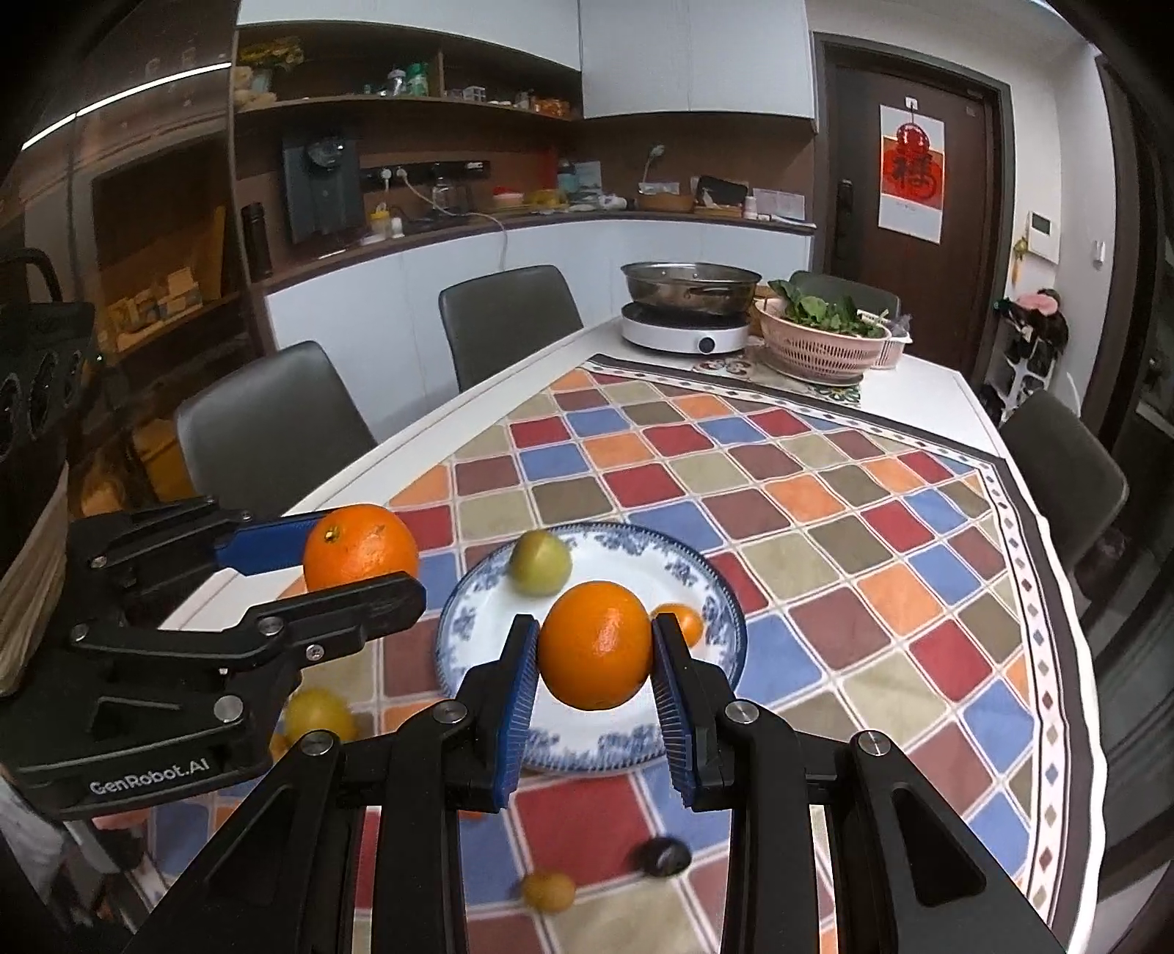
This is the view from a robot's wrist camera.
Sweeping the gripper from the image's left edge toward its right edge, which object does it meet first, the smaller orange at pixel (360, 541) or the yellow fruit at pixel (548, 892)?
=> the smaller orange
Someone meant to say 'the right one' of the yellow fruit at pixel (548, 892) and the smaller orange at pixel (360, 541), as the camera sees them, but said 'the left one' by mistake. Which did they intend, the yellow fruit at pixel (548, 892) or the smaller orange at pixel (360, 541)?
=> the yellow fruit
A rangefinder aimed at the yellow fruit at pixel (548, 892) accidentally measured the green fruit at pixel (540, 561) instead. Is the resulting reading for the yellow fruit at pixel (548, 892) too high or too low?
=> too high
